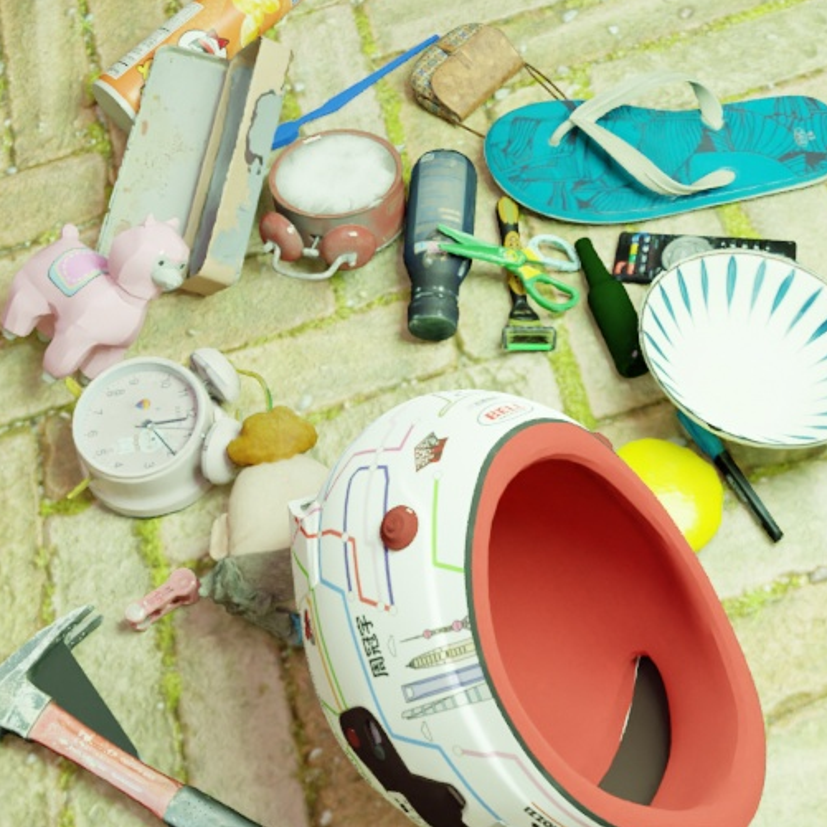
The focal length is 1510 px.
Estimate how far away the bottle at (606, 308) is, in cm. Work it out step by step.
Edge pixels: (580, 237), (641, 375)
Physical size parallel to the image plane ≈ 11.6 cm
Size in pixels = √((641 - 580)² + (375 - 237)²) = 151 px
Distance = focal length × physical size / size in pixels = 1510 × 11.6 / 151 = 116.0 cm
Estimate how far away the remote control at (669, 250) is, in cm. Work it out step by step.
Edge pixels: (616, 247), (795, 257)
Physical size parallel to the image plane ≈ 14.1 cm
Size in pixels = √((795 - 616)² + (257 - 247)²) = 179 px
Distance = focal length × physical size / size in pixels = 1510 × 14.1 / 179 = 118.9 cm
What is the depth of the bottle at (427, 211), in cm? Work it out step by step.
Edge pixels: (446, 149), (424, 341)
Physical size parallel to the image plane ≈ 15.4 cm
Size in pixels = √((446 - 424)² + (341 - 149)²) = 193 px
Distance = focal length × physical size / size in pixels = 1510 × 15.4 / 193 = 120.5 cm
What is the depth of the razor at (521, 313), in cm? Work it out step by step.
Edge pixels: (510, 198), (517, 352)
Physical size parallel to the image plane ≈ 12.3 cm
Size in pixels = √((517 - 510)² + (352 - 198)²) = 154 px
Distance = focal length × physical size / size in pixels = 1510 × 12.3 / 154 = 120.6 cm
